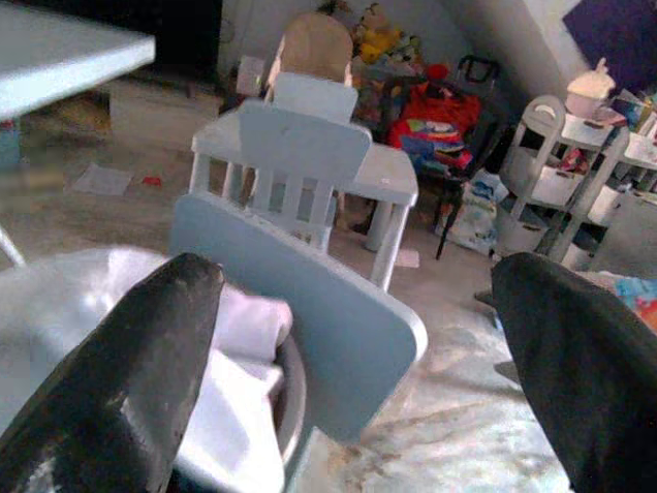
Q1. How far from the camera would you say the basket at <290, 400> is? In centimeters, please.
A1. 35 centimetres

Q2. Camera-wise, point <301, 404> or point <196, 141>, which is closer?
A2. point <301, 404>

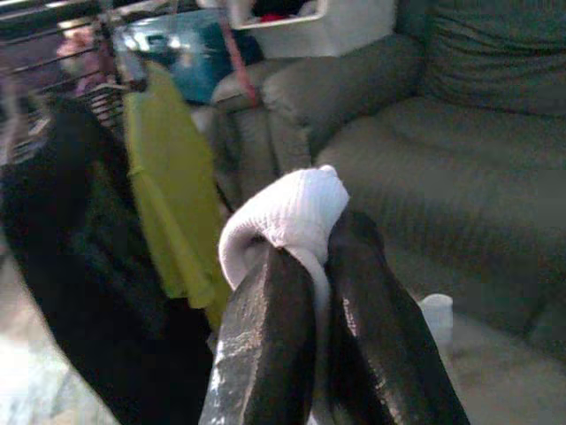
Q3. How far from the camera would you say point <461, 216> is? In centimeters, please.
A3. 67 centimetres

Q4. Camera-wise, point <470, 264> or point <368, 123>, which is closer?
A4. point <470, 264>

